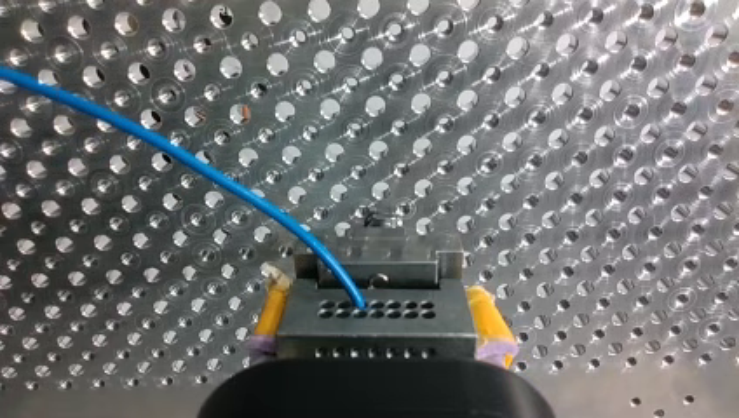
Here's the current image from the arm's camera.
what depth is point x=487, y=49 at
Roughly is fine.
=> 9 inches
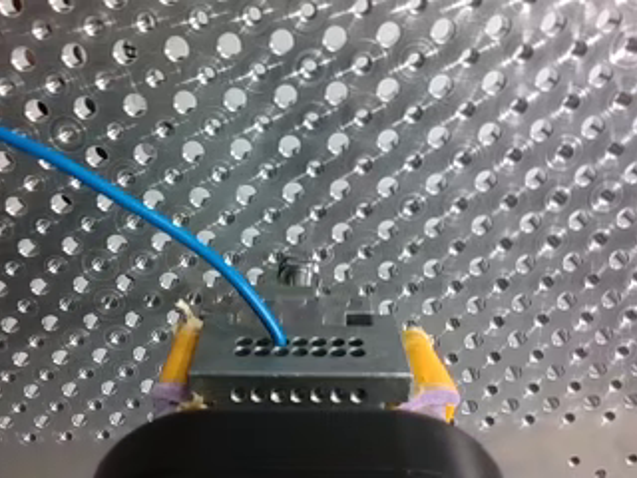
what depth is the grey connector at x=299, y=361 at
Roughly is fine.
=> 4 inches
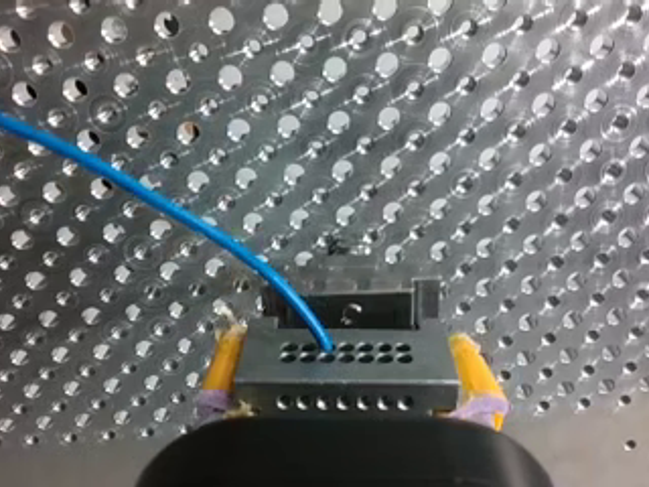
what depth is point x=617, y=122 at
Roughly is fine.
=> 9 inches
